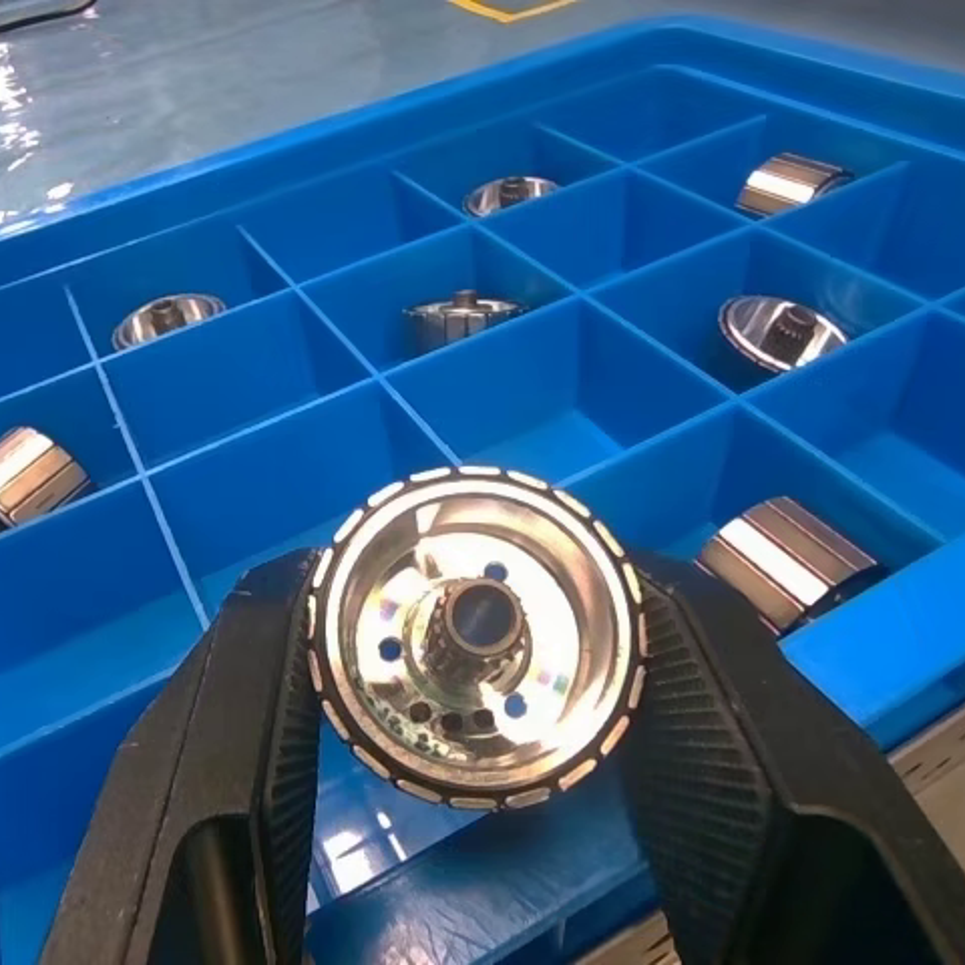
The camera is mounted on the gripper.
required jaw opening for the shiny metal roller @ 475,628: 33 millimetres
